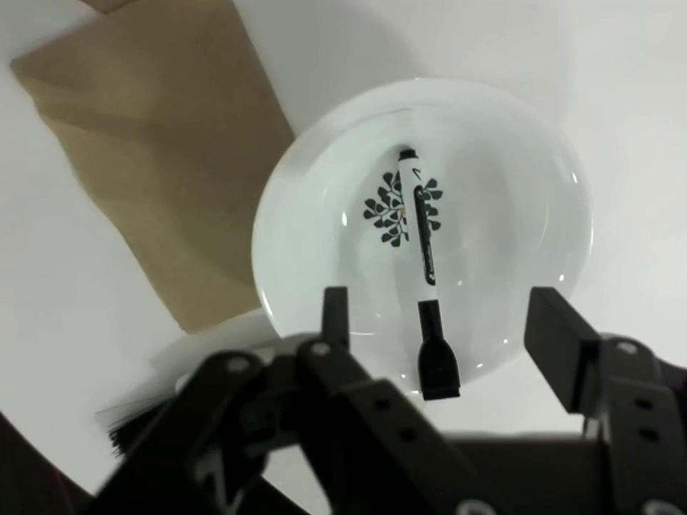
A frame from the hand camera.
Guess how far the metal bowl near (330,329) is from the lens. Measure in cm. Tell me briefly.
No metal bowl in view, so I can't say.
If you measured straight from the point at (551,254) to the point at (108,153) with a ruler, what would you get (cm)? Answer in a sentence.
The straight-line distance between the point at (551,254) and the point at (108,153) is 21.5 cm.
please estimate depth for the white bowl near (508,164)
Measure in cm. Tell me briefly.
The white bowl near (508,164) sits 23.6 cm from the camera.
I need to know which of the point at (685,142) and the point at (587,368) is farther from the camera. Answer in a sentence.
Of the two, the point at (685,142) and the point at (587,368), the farther is the point at (685,142).
